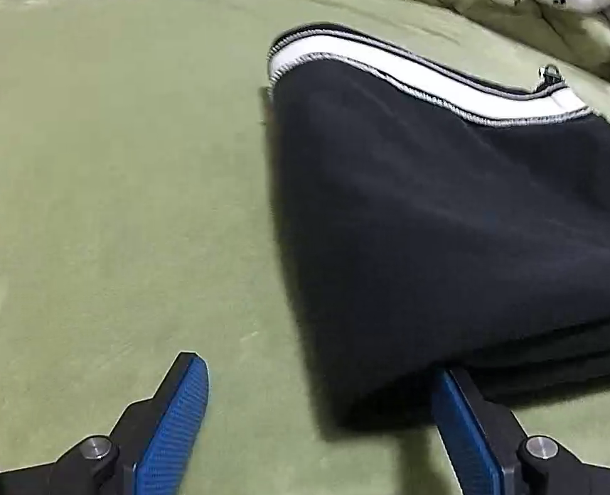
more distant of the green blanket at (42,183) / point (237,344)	the green blanket at (42,183)
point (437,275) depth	13.8 cm
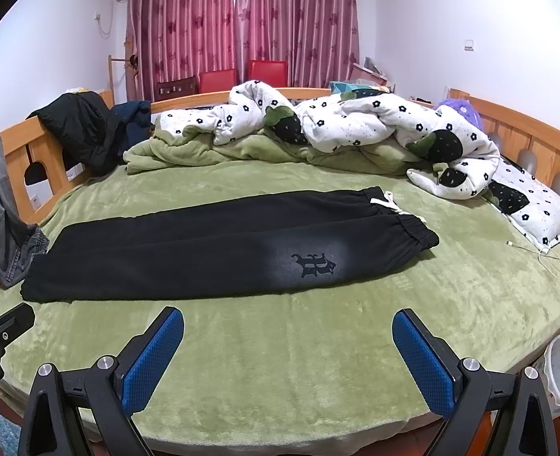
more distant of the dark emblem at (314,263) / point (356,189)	point (356,189)
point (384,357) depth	29.0 cm
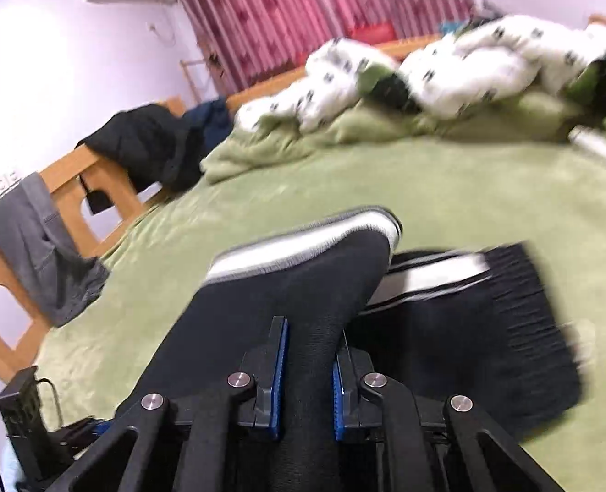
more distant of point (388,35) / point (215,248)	point (388,35)
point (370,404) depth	7.2 cm
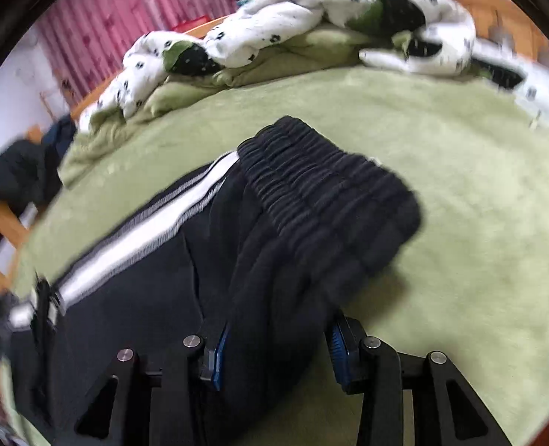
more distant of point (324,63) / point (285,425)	point (324,63)
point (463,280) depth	10.7 cm
